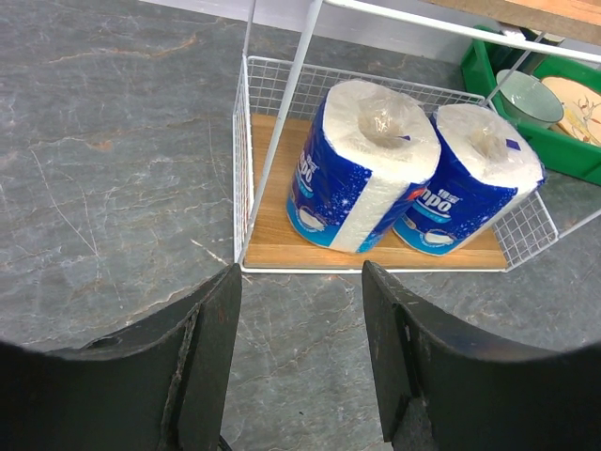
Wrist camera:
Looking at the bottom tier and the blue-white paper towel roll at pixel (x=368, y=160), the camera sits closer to the blue-white paper towel roll.
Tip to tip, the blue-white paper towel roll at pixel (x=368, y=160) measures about 145mm.
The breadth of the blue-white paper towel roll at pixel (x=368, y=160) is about 98mm.
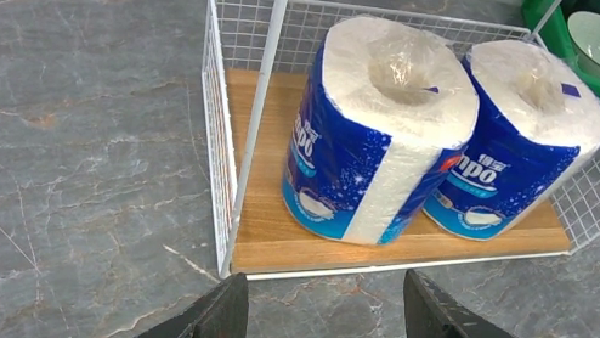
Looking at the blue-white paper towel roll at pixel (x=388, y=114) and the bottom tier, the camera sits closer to the blue-white paper towel roll.
